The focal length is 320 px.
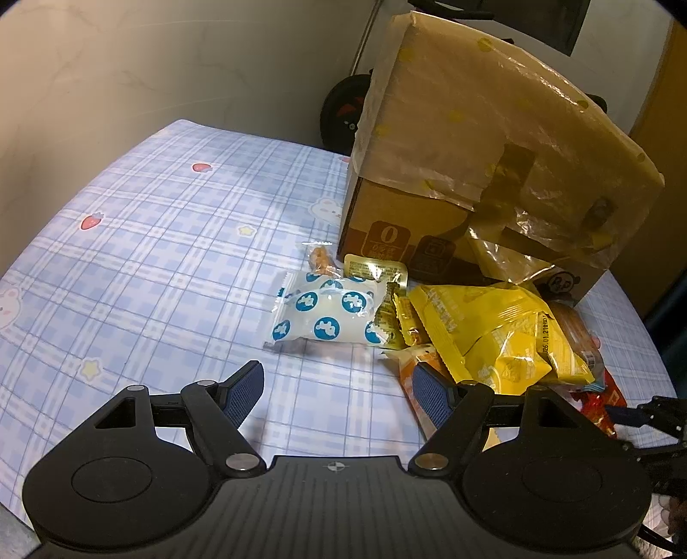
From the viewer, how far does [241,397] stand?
0.108 m

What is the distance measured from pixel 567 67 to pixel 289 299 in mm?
1354

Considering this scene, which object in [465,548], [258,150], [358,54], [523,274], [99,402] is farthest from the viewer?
[358,54]

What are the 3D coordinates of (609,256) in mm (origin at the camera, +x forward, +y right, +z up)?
(249, 282, 32)

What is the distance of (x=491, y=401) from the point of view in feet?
0.282

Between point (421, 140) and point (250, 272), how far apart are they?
0.167 meters

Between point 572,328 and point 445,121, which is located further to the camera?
point 572,328

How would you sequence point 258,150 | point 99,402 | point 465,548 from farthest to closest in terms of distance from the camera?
point 258,150 → point 99,402 → point 465,548

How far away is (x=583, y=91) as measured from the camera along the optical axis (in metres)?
0.777

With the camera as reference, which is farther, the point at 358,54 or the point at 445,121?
the point at 358,54

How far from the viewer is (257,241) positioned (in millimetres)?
285

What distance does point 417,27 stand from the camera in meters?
0.146

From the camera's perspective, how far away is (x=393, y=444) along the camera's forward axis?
7.31 inches

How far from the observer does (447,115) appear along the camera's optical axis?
0.187 m

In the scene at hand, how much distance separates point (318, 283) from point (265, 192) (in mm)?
171

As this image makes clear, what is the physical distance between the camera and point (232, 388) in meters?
0.102

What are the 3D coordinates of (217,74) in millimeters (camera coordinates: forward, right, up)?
(850, -423, 722)

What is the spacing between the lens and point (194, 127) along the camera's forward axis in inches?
17.83

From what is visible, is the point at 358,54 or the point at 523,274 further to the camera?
the point at 358,54

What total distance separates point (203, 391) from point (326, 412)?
11.7 centimetres

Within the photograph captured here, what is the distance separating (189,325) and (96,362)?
0.075 m

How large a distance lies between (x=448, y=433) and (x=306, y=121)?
1500 millimetres

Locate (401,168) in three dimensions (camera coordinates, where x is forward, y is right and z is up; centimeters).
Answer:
(22.1, 4.3, 8.7)
